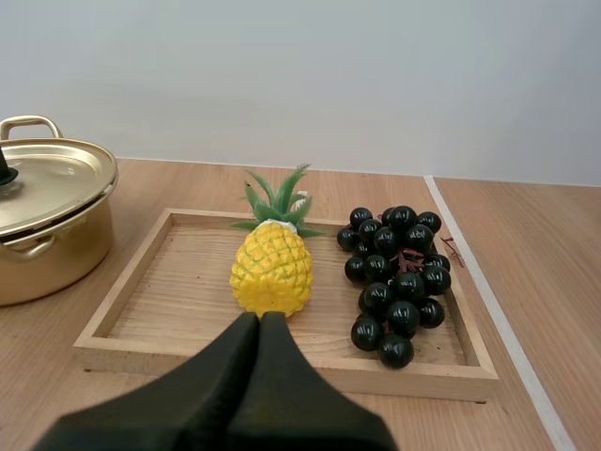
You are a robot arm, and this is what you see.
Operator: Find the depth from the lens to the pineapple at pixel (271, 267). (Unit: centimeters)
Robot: Estimated at 23.1 cm.
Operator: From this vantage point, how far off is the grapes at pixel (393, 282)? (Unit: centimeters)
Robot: Roughly 25.3 cm.
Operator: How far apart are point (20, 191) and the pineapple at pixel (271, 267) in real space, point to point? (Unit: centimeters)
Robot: ~20.4 cm
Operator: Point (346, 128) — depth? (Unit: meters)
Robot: Somewhere near 0.448 m.
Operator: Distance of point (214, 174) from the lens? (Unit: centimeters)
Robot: About 46.0 cm.
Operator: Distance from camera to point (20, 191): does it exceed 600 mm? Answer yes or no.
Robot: no
